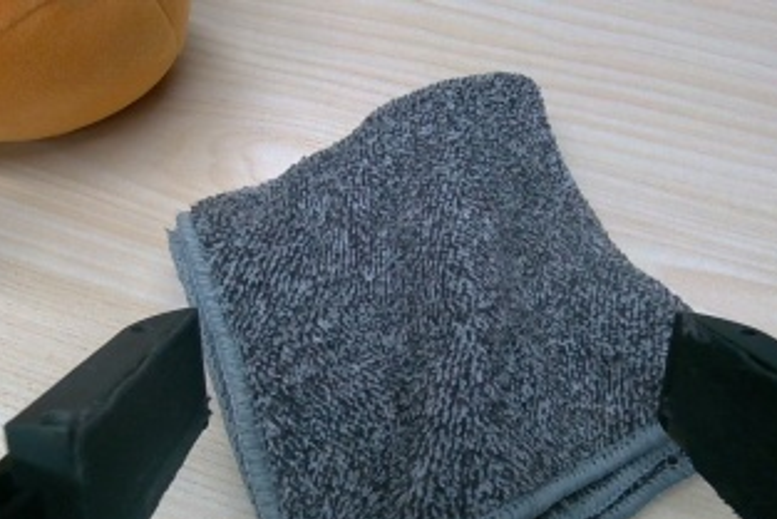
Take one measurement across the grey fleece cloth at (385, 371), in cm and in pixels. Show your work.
Physical size ≈ 12.7 cm
Edges: (226, 424), (656, 283)
Apparent size = √((656 − 226)² + (424 − 283)²) = 453 px
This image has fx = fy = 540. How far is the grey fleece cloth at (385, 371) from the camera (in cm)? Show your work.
Depth = focal length × physical size ÷ apparent size = 540 × 12.7 ÷ 453 = 15.1 cm
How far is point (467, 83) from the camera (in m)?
0.184
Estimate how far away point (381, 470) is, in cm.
13.4
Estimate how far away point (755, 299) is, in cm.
18.1
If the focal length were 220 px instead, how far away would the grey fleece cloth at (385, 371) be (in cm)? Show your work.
Depth = focal length × physical size ÷ apparent size = 220 × 12.7 ÷ 453 = 6.2 cm
